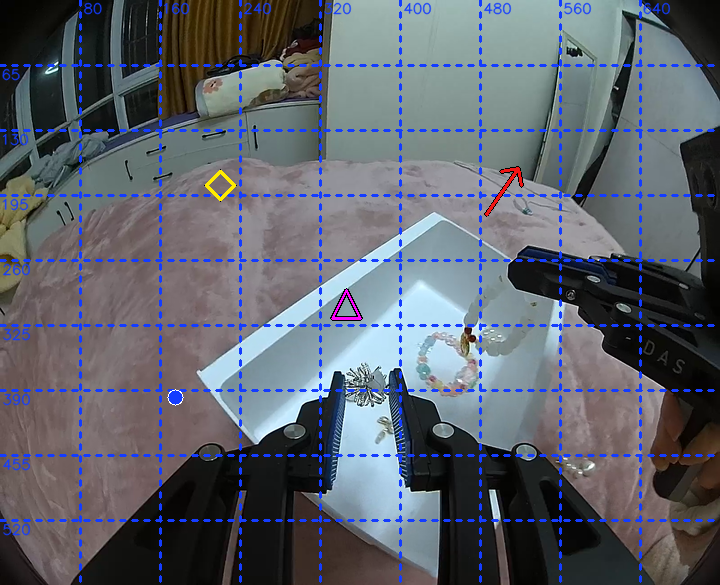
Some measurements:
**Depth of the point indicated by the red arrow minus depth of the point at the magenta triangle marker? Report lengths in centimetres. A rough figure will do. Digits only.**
104

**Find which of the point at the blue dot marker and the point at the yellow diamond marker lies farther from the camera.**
point at the yellow diamond marker

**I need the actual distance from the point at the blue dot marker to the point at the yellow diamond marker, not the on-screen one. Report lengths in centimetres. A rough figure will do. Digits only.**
36

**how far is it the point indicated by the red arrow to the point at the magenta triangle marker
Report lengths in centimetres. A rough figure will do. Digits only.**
161

